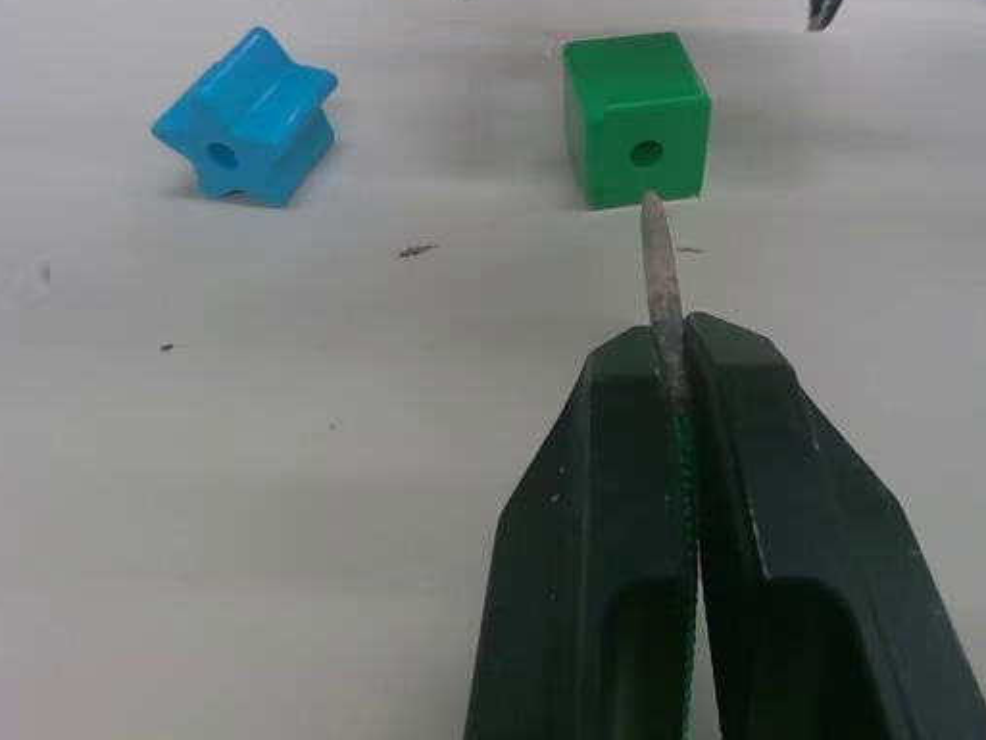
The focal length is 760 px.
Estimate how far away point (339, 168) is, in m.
0.19
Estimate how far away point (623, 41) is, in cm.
17.8
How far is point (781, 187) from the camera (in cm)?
18.2
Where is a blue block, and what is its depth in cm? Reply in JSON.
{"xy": [250, 125], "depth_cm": 16.2}
